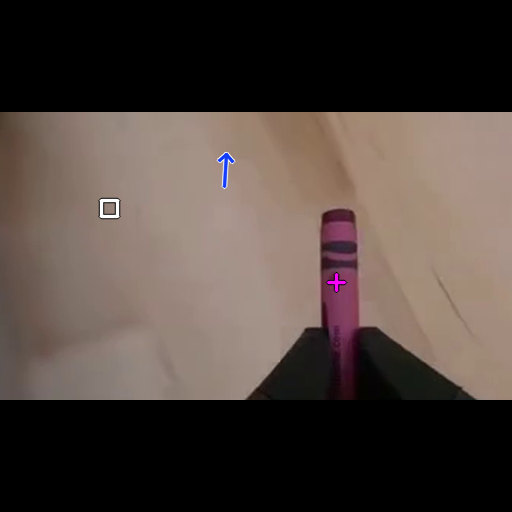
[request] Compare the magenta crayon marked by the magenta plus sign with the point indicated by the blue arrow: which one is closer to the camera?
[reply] the magenta crayon marked by the magenta plus sign
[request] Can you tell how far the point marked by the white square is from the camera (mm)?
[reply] 200 millimeters
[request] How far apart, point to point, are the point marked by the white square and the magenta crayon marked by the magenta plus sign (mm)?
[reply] 125 millimeters
